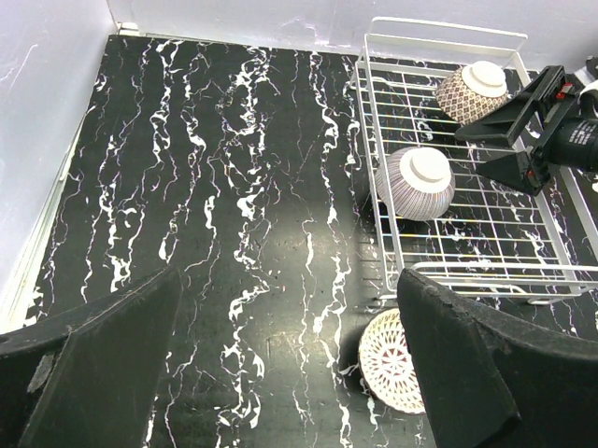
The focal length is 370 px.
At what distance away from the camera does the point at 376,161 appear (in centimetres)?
59.5

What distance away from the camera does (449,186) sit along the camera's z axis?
1.577 feet

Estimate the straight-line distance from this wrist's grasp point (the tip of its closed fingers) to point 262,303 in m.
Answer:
0.334

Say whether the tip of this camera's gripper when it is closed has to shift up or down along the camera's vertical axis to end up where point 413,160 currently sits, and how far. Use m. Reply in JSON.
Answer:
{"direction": "up", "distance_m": 0.105}

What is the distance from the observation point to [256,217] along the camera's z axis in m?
0.524

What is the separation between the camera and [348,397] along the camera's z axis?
433 mm

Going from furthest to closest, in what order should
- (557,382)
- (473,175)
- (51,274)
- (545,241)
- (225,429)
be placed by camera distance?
(473,175) → (545,241) → (51,274) → (225,429) → (557,382)

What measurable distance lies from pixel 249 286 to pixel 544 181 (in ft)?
1.302

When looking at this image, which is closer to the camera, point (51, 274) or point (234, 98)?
point (51, 274)

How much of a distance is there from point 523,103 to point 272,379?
0.439m

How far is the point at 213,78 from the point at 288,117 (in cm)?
15.1

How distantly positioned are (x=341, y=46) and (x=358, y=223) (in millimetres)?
386

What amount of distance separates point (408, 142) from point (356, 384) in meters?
0.397

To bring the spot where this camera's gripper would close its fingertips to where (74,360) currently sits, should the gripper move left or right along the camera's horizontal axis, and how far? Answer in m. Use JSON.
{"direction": "left", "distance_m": 0.041}

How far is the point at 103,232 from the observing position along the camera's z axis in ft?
1.601

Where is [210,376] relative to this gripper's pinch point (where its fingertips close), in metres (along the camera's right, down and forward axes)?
(-0.093, 0.157, 0.277)

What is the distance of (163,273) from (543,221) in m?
0.600

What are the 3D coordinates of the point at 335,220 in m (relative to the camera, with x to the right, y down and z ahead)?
(0.064, -0.009, 0.538)

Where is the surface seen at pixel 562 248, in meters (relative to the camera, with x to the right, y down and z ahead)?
(0.384, 0.031, 0.512)

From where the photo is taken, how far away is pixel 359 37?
2.289ft

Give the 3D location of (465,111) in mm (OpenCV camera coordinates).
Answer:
(276, -183, 578)

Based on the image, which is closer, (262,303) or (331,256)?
(262,303)

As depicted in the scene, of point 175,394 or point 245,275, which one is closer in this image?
point 175,394

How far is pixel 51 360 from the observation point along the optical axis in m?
0.064

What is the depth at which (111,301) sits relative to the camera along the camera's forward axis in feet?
0.325

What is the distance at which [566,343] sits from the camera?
0.246 feet

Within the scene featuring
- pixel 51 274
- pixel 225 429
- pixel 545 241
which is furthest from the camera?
pixel 545 241
